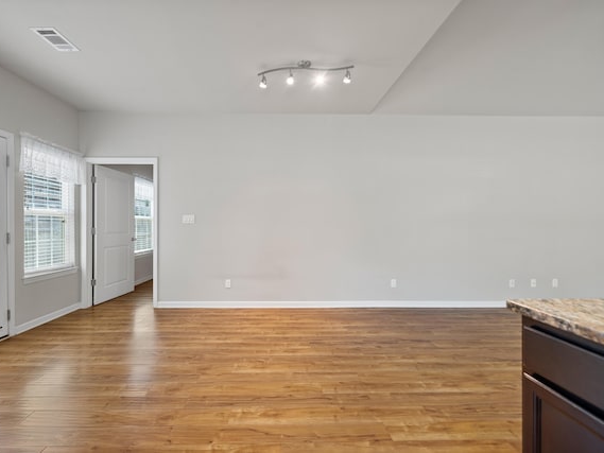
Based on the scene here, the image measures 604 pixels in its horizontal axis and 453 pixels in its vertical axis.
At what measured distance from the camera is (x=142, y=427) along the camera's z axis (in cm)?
175

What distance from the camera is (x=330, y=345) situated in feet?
9.86

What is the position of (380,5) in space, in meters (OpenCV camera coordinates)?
(0.55, -1.57, 2.17)

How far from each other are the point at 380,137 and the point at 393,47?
1.78m

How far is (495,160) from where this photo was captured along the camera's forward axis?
176 inches

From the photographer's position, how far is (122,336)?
3124 mm

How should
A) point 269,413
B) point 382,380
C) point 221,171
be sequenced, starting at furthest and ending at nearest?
point 221,171, point 382,380, point 269,413

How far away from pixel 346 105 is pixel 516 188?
2.75m

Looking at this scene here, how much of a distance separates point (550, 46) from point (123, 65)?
4.10 m

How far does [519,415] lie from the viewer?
196 cm

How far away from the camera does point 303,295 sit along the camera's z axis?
4.33m

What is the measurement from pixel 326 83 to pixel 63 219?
378 cm

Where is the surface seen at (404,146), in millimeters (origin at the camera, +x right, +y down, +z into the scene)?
(1475, -1147, 4417)

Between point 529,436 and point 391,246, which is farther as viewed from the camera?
point 391,246

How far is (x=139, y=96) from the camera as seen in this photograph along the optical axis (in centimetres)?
362

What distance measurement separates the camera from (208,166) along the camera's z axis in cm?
428

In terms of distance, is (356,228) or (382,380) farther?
(356,228)

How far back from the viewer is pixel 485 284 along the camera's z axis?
4466 millimetres

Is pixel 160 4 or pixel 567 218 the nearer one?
pixel 160 4

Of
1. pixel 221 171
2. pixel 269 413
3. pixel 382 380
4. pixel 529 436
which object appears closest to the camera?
pixel 529 436

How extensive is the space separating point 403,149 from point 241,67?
101 inches

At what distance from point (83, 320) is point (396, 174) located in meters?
4.56

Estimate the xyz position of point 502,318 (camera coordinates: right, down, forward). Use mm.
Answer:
(2521, 1164, 3918)
